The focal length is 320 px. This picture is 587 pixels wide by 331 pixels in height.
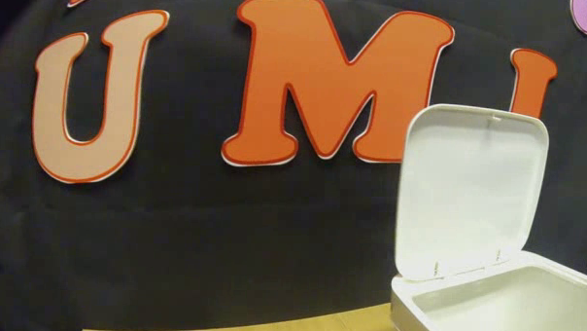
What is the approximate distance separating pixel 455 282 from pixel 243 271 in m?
0.38

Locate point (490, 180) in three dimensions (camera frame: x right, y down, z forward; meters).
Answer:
(0.206, 0.013, 0.281)

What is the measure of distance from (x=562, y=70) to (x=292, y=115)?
651mm

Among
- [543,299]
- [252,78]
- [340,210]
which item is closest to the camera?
[543,299]

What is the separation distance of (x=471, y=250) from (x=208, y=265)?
437 millimetres

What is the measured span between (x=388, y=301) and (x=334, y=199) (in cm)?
30.7

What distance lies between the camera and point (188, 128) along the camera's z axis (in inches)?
18.48

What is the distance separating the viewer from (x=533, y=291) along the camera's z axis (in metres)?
0.27

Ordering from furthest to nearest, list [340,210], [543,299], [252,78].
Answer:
[340,210] > [252,78] > [543,299]

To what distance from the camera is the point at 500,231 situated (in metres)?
0.30

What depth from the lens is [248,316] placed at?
56.2 cm

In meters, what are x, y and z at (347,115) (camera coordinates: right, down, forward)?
(0.083, -0.093, 0.499)

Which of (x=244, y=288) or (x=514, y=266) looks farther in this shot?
(x=244, y=288)

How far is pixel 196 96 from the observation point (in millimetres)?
460

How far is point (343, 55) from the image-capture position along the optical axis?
0.47m

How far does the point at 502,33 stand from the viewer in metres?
0.48

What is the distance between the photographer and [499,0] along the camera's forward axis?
18.38 inches

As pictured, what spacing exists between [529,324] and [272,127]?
49.6cm

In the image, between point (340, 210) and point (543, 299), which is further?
point (340, 210)

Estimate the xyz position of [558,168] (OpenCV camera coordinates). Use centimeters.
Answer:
(64.0, -1.8, 56.5)

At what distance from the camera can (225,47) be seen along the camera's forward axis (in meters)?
0.45

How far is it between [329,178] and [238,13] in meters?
0.35

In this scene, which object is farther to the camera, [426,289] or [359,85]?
[359,85]
